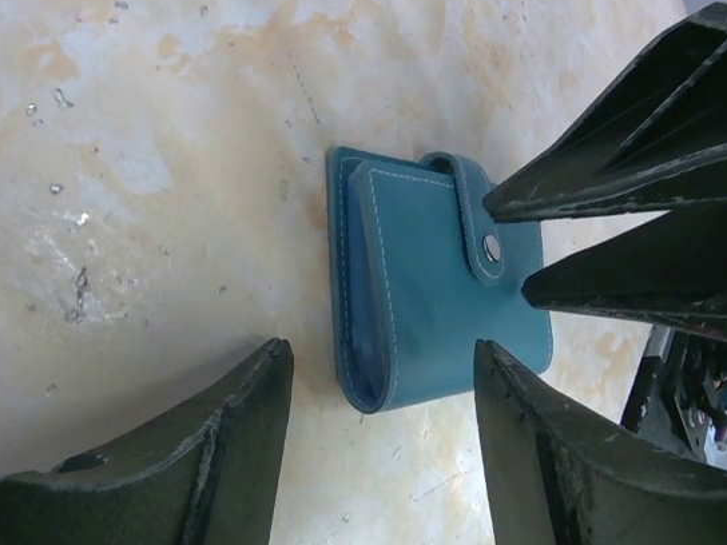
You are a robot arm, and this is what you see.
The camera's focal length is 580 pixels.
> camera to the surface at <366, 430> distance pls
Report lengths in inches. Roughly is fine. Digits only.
7
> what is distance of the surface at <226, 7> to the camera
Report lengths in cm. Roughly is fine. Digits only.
15
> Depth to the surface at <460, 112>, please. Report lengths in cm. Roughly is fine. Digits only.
23
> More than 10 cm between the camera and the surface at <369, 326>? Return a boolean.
true
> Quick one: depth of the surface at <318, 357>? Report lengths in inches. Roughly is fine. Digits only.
6
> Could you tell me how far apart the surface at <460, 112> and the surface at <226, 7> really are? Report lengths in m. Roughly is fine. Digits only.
0.11
